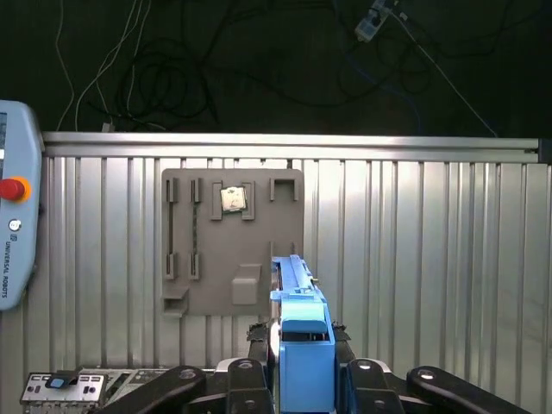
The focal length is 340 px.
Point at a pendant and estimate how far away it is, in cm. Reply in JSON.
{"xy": [17, 207], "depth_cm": 47.3}
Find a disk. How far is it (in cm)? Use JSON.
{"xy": [306, 361], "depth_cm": 12.5}
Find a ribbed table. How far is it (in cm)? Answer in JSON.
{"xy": [414, 258], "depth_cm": 51.5}
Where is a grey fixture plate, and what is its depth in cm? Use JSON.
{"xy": [234, 245], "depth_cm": 50.5}
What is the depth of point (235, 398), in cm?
9.3
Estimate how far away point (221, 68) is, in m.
1.31
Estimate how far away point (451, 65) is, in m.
1.31
